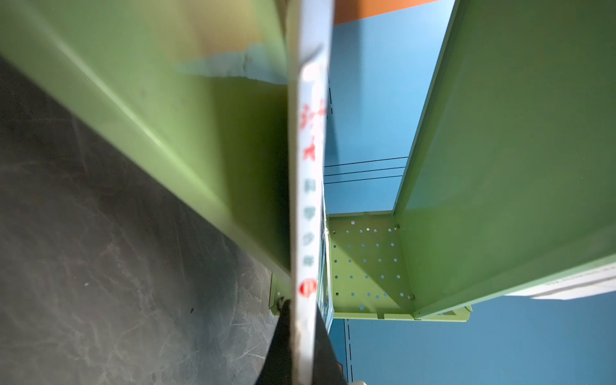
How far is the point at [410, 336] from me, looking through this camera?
Approximately 23.2 in.

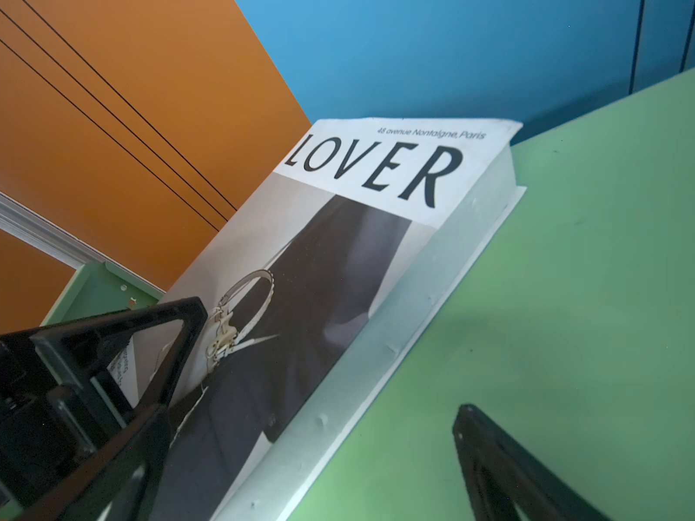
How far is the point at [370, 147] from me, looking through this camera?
Approximately 7.8 in.

